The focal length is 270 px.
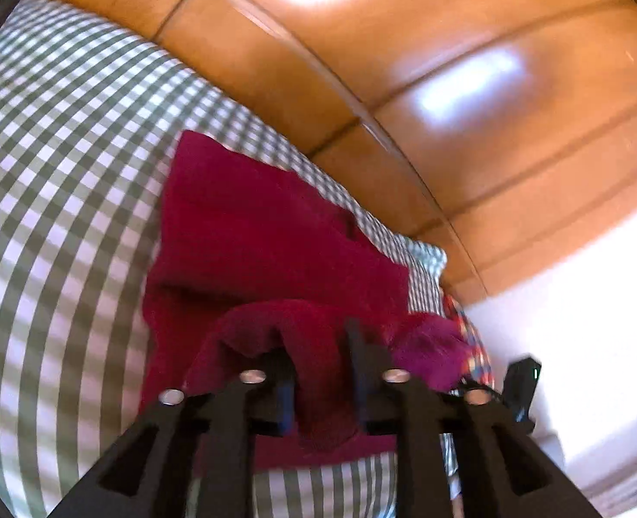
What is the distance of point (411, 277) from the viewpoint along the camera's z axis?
61.4 centimetres

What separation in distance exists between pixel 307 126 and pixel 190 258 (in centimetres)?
35.9

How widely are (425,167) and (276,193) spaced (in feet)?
1.282

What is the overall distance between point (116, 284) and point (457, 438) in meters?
0.203

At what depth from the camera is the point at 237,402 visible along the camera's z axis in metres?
0.063

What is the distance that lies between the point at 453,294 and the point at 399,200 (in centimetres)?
62.2

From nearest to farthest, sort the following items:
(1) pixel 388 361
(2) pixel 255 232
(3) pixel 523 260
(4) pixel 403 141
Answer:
(1) pixel 388 361, (2) pixel 255 232, (4) pixel 403 141, (3) pixel 523 260

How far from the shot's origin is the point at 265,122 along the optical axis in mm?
417

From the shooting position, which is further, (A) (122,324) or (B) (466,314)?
(B) (466,314)

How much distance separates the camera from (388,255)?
0.544 metres

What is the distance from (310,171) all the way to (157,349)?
36.0 centimetres

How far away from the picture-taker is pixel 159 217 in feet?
0.635

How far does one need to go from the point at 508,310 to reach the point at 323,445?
4.188 ft

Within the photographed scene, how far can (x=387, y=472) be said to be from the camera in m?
0.251

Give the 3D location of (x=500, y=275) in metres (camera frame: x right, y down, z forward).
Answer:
(0.729, 0.067, 0.886)

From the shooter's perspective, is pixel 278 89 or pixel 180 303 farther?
pixel 278 89

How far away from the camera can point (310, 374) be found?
0.271ft

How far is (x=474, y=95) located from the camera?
357mm

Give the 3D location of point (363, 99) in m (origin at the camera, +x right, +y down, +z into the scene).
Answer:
(0.075, -0.266, 0.384)

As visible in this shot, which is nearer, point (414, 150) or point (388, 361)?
point (388, 361)

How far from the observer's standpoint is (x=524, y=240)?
2.326 feet

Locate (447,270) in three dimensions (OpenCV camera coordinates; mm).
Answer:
(448, 40, 852)

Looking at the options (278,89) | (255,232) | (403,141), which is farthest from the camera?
(403,141)
